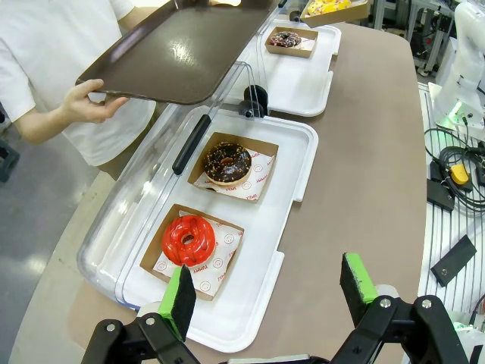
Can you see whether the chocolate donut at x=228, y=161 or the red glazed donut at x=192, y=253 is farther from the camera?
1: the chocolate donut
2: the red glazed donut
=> 1: the chocolate donut
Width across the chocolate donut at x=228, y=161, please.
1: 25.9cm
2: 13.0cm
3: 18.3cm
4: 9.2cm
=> 4: 9.2cm
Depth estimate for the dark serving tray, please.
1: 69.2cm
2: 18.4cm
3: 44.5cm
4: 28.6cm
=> 3: 44.5cm
